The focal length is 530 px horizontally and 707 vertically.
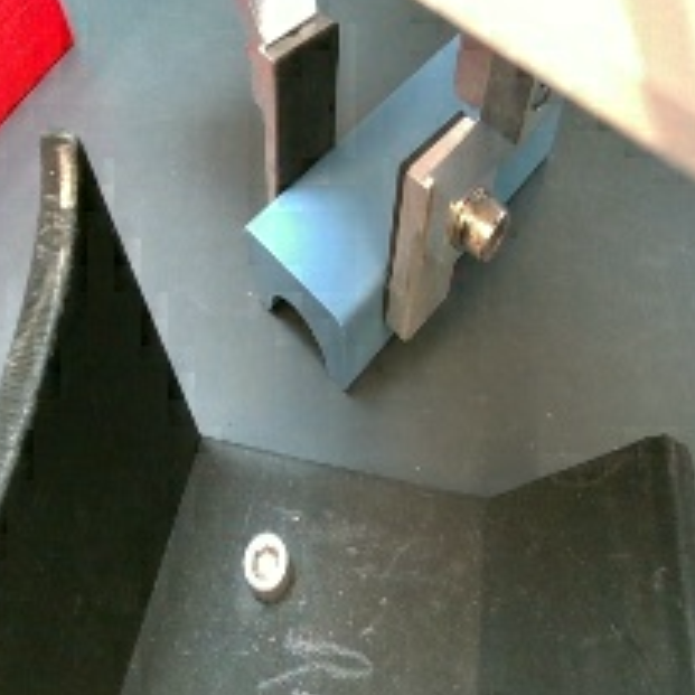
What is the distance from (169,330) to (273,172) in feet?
0.15

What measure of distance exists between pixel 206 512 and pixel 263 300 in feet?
0.18

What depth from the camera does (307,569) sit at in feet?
0.38

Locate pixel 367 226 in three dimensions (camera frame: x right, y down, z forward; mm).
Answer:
(6, -26, 151)

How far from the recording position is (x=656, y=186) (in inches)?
6.85

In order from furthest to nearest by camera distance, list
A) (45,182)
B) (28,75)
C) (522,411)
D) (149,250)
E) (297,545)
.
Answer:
(28,75) → (149,250) → (522,411) → (297,545) → (45,182)

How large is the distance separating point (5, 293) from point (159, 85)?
0.304 ft

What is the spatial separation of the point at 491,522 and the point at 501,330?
4.8 cm

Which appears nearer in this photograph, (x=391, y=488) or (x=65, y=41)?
(x=391, y=488)

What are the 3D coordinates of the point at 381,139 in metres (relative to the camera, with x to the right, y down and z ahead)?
(0.011, -0.050, 0.168)

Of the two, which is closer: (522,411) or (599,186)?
(522,411)

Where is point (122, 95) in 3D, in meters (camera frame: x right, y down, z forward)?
(-0.095, -0.080, 0.217)

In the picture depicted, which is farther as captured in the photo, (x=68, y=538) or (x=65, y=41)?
(x=65, y=41)

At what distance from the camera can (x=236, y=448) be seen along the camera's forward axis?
130 millimetres

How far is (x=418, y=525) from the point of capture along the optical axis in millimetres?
119

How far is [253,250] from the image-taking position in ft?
0.51

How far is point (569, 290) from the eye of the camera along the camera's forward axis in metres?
0.16

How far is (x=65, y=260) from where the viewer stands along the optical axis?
7.8 centimetres

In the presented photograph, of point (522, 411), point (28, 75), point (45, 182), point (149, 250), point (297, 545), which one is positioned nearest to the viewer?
point (45, 182)

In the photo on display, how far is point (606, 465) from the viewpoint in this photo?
0.325ft

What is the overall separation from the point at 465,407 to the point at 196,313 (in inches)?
3.22

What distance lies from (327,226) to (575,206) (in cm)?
8.2

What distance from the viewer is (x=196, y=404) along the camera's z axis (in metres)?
0.14
